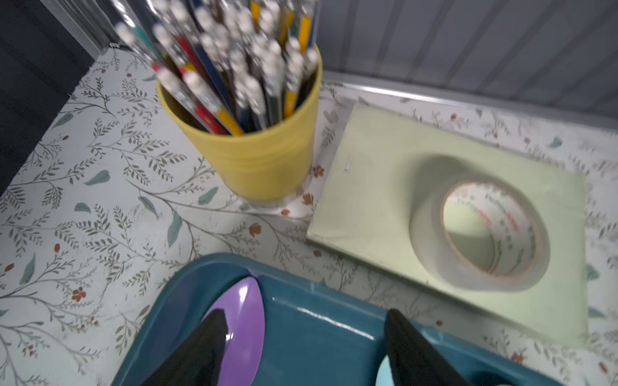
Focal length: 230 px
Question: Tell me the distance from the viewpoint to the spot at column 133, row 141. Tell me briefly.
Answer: Around 0.314 m.

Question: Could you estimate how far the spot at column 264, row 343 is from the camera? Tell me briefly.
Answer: About 0.232 m from the camera.

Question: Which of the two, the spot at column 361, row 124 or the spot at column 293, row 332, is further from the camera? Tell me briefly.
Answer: The spot at column 361, row 124 is the farther one.

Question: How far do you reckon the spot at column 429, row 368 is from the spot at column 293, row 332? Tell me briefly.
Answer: About 0.201 m apart.

